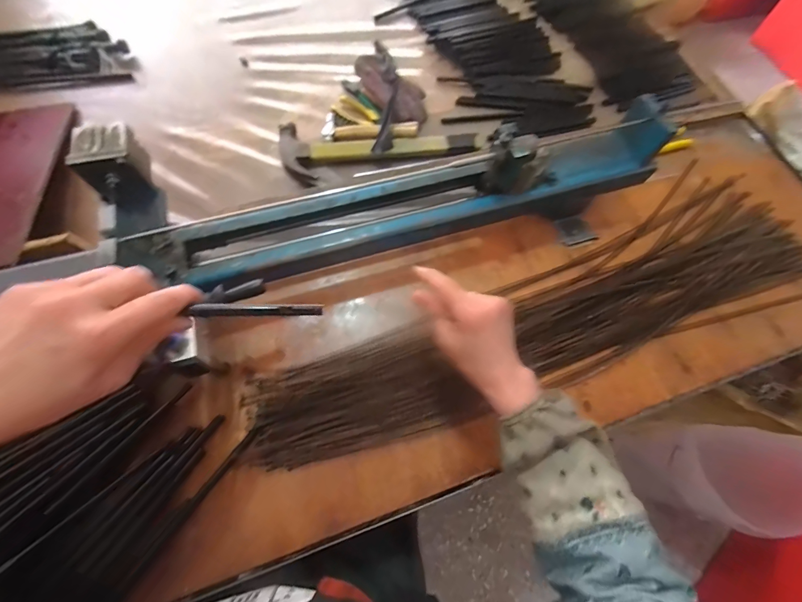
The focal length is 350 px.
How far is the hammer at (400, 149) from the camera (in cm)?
57.3
